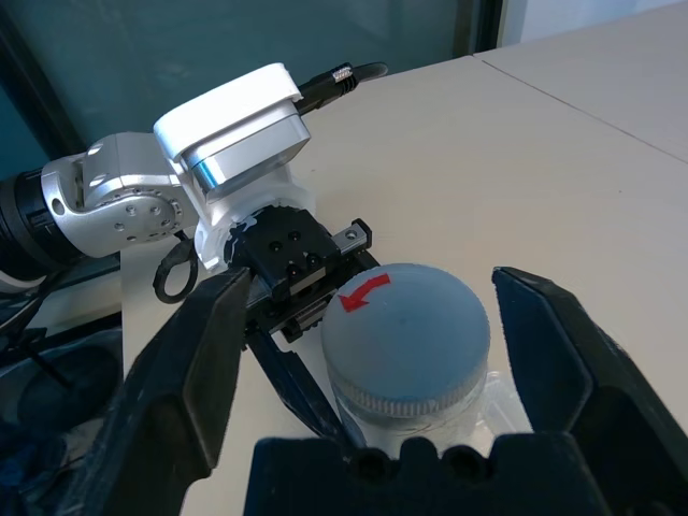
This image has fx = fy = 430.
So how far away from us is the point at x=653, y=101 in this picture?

55.4 centimetres

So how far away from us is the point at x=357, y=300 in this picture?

14.4 centimetres

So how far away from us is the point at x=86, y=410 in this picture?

110.0 centimetres

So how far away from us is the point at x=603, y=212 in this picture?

40.1 centimetres

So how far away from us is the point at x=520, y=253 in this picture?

37.3 centimetres

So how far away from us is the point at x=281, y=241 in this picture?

20.1 centimetres

